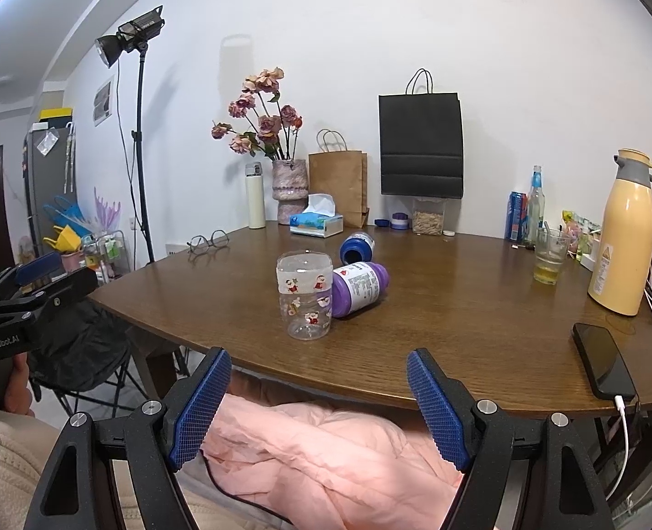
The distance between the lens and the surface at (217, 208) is 124.7 cm.
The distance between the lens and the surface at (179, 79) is 109.2 cm.
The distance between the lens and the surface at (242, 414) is 26.5 cm.
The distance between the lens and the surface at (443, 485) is 16.4 cm.
